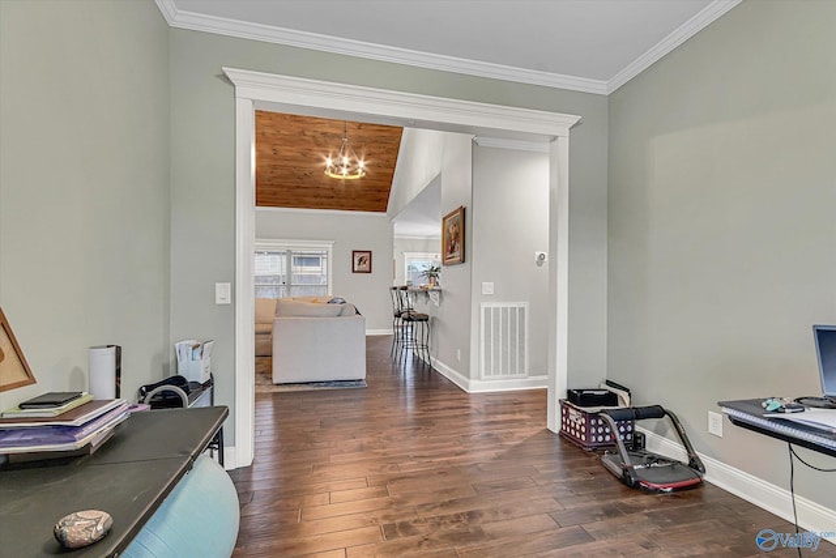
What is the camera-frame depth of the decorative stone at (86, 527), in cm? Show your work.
Edges: (54, 537), (112, 518)
Real size across the view ≈ 10.3 cm
Size in pixels = √((112 − 54)² + (537 − 518)²) = 61 px
Focal length ≈ 400 px
Depth = focal length × real size ÷ size in pixels = 400 × 10.3 ÷ 61 = 67.5 cm
